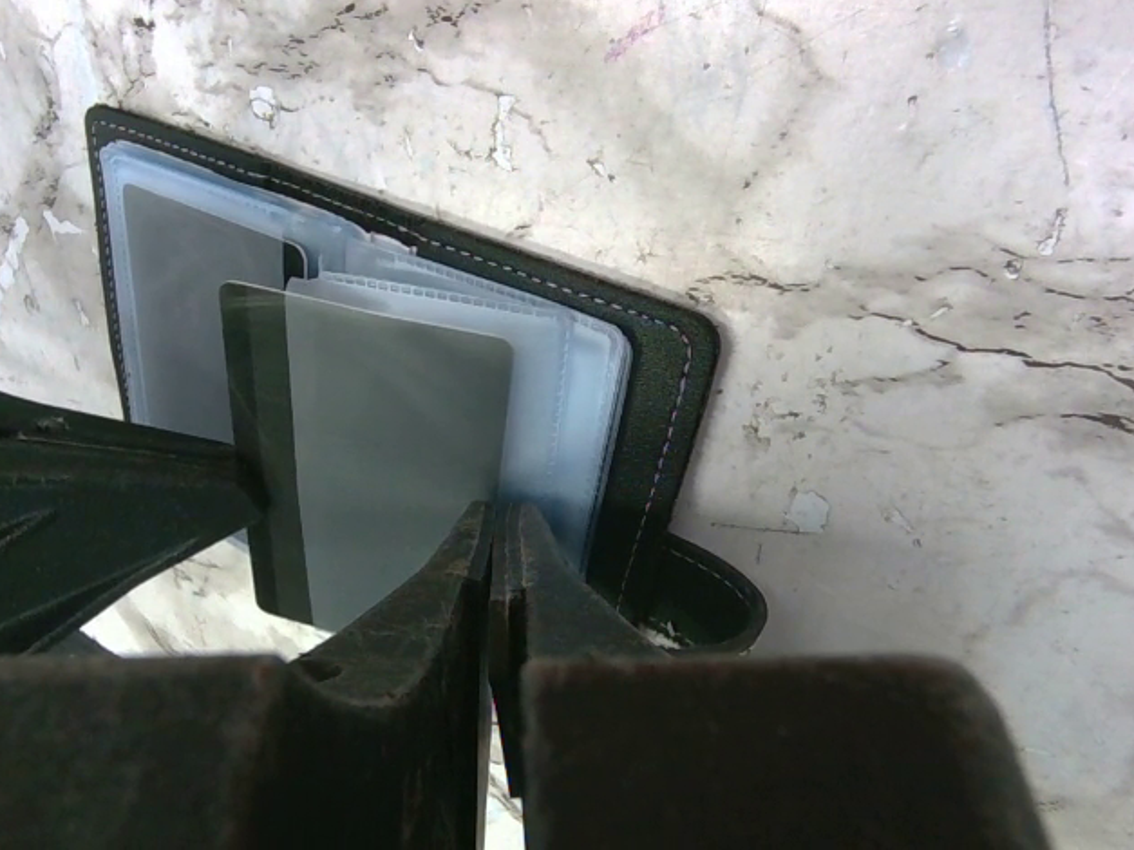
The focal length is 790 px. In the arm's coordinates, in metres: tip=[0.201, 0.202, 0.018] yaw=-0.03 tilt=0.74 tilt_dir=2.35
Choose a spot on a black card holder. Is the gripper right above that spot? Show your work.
Black card holder: at (679, 592)
Going straight down, the gripper lands at: (530, 498)
Offset right in the picture ≈ 0.033 m
Offset up in the picture ≈ -0.009 m
Picture right, in the arm's axes = (cos(yaw), sin(yaw)) = (cos(-0.03), sin(-0.03)) = (1.000, -0.030)
Picture up, in the arm's axes = (-sin(yaw), cos(yaw)) = (0.030, 1.000)
Move = offset right × picture right + offset up × picture up = 0.033 × (1.000, -0.030) + (-0.009) × (0.030, 1.000) = (0.033, -0.010) m
Target = tip + move = (0.201, 0.202) + (0.033, -0.010) = (0.234, 0.192) m
Length of the move = √(0.033² + (-0.010)²) = 0.034 m
Lined up (within 0.02 m)? 0.034 ≥ 0.02, so no
